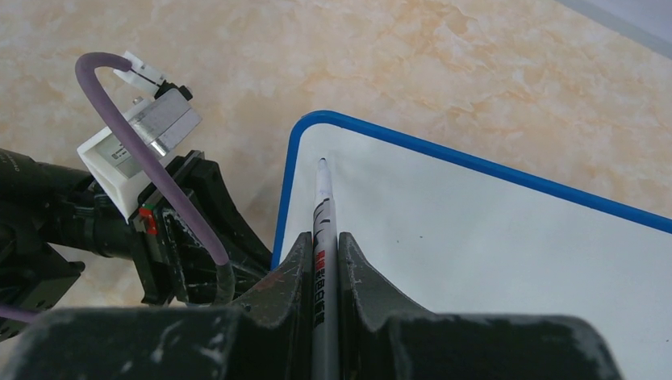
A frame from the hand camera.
The camera is separated from the surface at (358, 213) by 20.8 cm.
The scene depth at the surface at (381, 260) is 22.5 cm.
The marker near (323, 197) appears at a camera distance of 15.7 cm.
From the viewpoint of this photo, the whiteboard near (480, 237) is 20.1 cm away.
Along the camera's viewing axis, the surface at (47, 60) is 37.3 cm out.
Of the surface at (352, 274) and the surface at (321, 257), the more distant from the viewpoint is the surface at (321, 257).
The distance separating the surface at (485, 86) and the marker near (323, 197) is roughly 28.8 cm.
